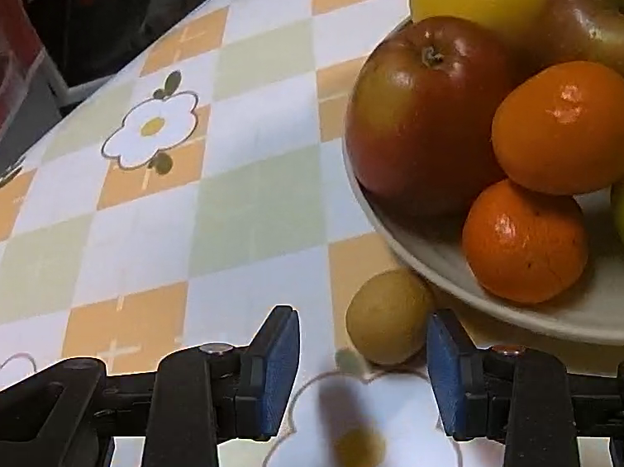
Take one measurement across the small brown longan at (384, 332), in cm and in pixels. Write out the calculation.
Actual size ≈ 3.0 cm
Endpoints: (375, 368), (402, 268)
Size in the image = √((402 - 375)² + (368 - 268)²) = 104 px
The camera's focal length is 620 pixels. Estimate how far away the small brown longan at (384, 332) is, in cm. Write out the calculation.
Distance = focal length · actual size / size in the image = 620 · 3.0 / 104 = 17.9 cm
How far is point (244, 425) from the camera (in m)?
0.098
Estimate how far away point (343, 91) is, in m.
0.278
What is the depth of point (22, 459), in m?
0.063
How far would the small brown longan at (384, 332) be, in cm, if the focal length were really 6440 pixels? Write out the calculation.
Distance = focal length · actual size / size in the image = 6440 · 3.0 / 104 = 185.8 cm
